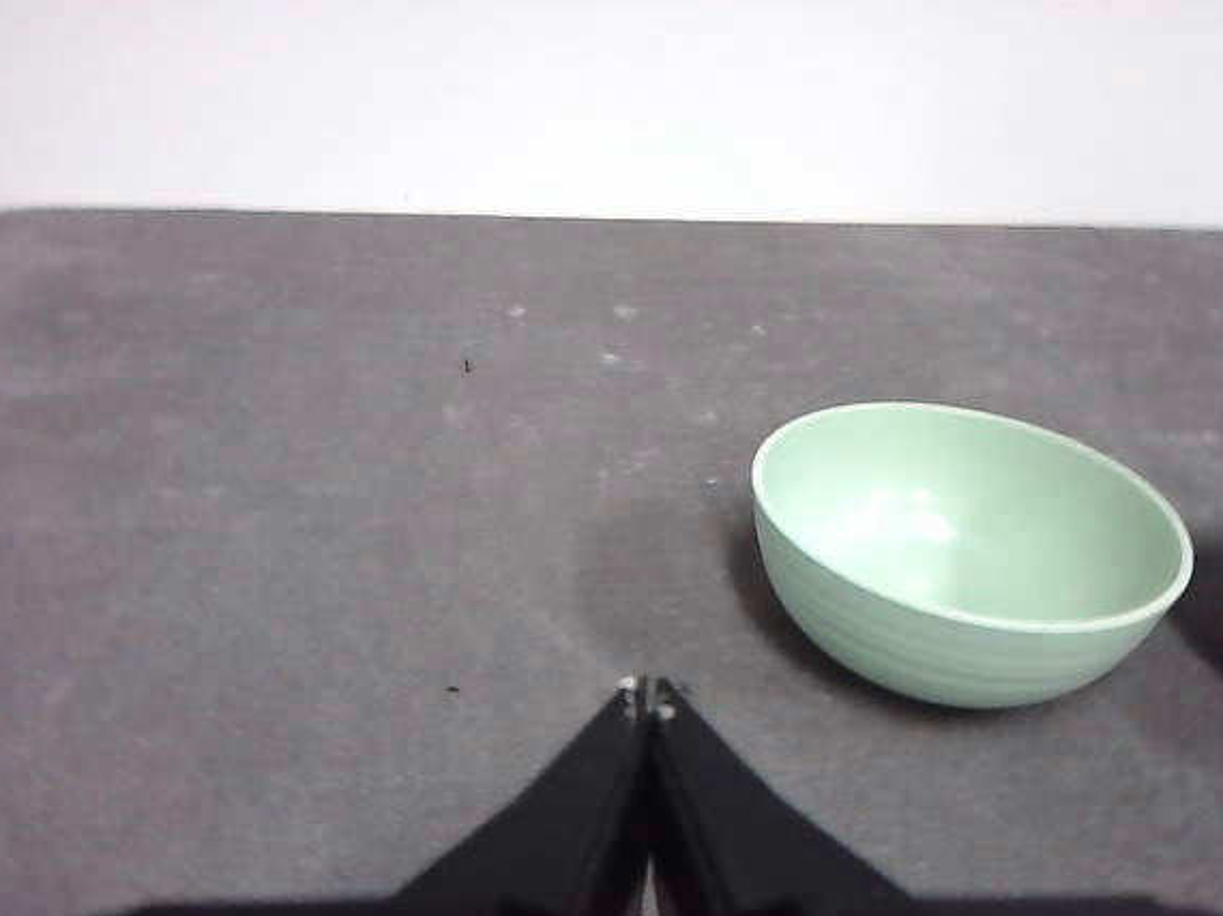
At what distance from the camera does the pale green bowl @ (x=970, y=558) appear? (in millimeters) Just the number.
364
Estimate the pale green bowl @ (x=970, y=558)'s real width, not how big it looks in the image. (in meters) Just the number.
0.117
